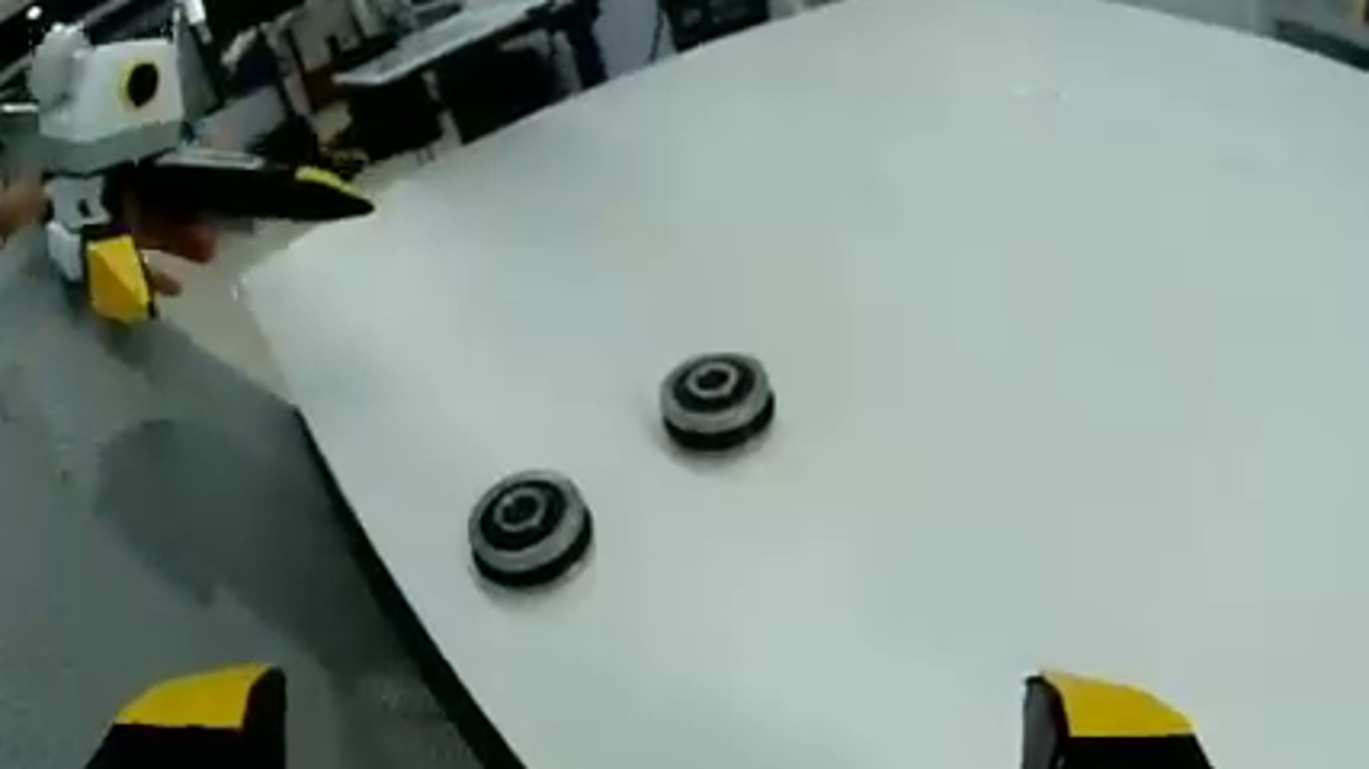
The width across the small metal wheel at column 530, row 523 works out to 4.3 cm.
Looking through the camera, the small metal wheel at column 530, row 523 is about 21.4 cm away.
